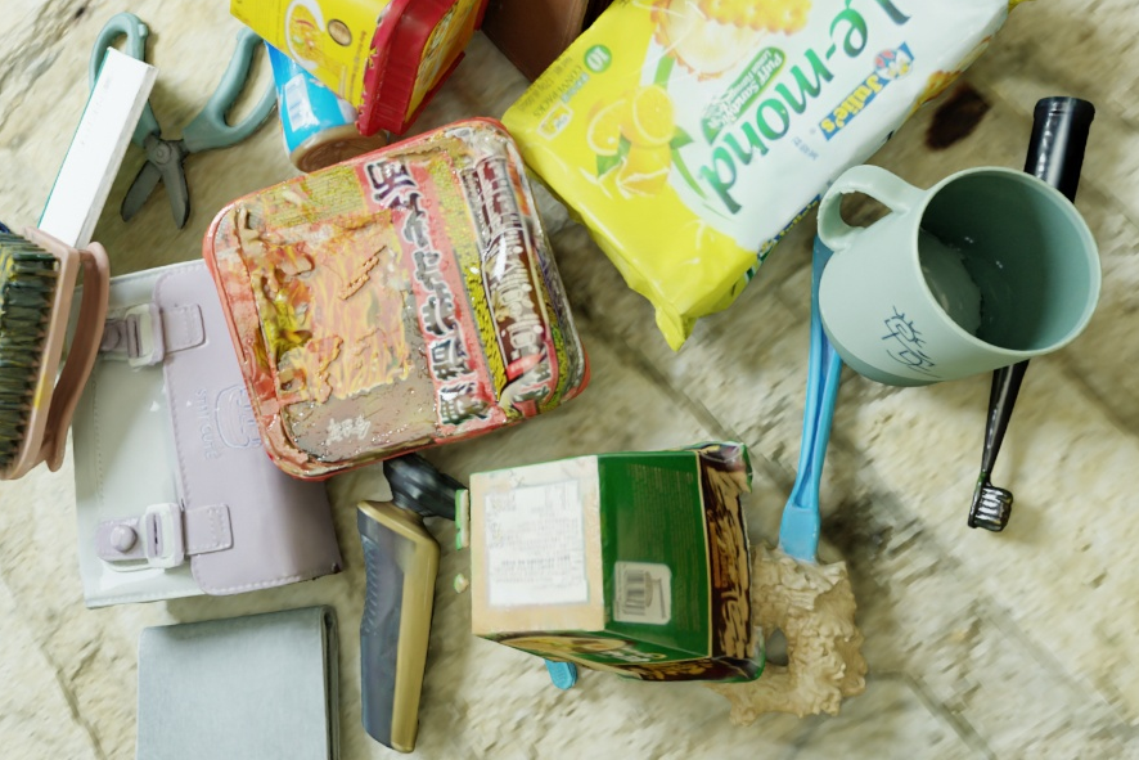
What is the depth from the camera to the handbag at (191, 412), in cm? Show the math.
Edges: (200, 260), (200, 595)
Actual size parallel to the image plane ~ 20.2 cm
Apparent size = 595 - 260 = 335 px
Focal length ~ 1180 px
Distance from the camera = focal length * actual size / apparent size = 1180 * 20.2 / 335 = 71.2 cm
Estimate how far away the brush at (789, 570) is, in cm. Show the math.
Edges: (830, 250), (730, 701)
Actual size parallel to the image plane ~ 23.3 cm
Apparent size = sqrt((830 - 730)**2 + (701 - 250)**2) = 462 px
Distance from the camera = focal length * actual size / apparent size = 1180 * 23.3 / 462 = 59.5 cm
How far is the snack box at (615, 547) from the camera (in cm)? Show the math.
Edges: (471, 561), (750, 561)
Actual size parallel to the image plane ~ 13.6 cm
Apparent size = 750 - 471 = 279 px
Distance from the camera = focal length * actual size / apparent size = 1180 * 13.6 / 279 = 57.5 cm
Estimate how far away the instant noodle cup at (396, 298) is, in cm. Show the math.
Edges: (235, 352), (550, 249)
Actual size parallel to the image plane ~ 18.5 cm
Apparent size = sqrt((550 - 235)**2 + (352 - 249)**2) = 331 px
Distance from the camera = focal length * actual size / apparent size = 1180 * 18.5 / 331 = 66.0 cm
